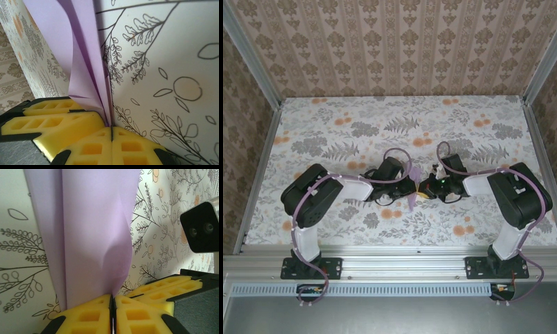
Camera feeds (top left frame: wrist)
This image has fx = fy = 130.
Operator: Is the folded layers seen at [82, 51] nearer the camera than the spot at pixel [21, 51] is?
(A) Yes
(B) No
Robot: (A) Yes
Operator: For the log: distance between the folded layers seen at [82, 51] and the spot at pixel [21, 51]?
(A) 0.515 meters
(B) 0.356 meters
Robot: (B) 0.356 meters
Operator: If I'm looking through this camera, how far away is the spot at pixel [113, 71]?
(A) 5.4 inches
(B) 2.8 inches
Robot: (B) 2.8 inches
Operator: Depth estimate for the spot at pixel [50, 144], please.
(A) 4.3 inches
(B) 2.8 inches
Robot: (B) 2.8 inches
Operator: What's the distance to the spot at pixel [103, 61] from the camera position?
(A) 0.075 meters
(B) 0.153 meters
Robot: (A) 0.075 meters
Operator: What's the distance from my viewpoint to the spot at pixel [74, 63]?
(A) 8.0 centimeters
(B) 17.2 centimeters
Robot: (A) 8.0 centimeters
